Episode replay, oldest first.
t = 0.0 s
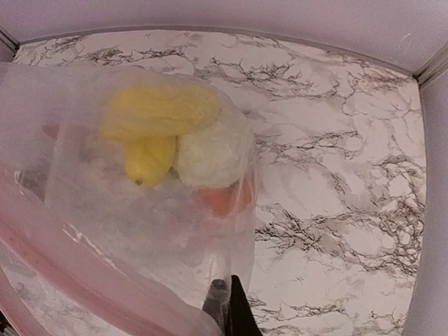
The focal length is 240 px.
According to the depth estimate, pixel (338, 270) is 341 millimeters from the camera.
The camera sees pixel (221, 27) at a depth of 467 millimeters.
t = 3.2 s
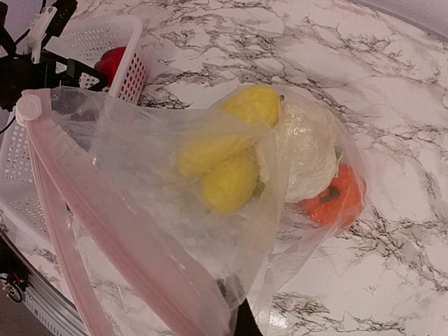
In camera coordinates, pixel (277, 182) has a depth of 166 millimeters.
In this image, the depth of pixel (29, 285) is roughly 402 millimeters.
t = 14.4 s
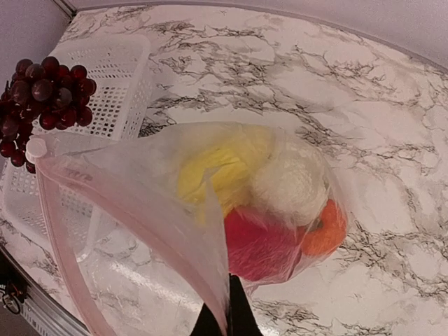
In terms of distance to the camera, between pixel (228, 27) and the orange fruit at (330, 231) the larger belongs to pixel (228, 27).
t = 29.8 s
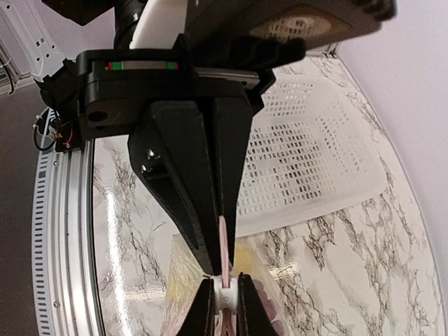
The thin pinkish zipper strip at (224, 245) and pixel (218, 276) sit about 18 millimeters from each other.
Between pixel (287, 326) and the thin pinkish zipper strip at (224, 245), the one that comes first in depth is the thin pinkish zipper strip at (224, 245).
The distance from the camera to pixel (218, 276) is 104 millimeters.
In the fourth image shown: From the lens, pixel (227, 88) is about 103 millimeters away.
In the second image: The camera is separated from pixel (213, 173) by 172 millimeters.
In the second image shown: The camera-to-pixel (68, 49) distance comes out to 372 millimeters.
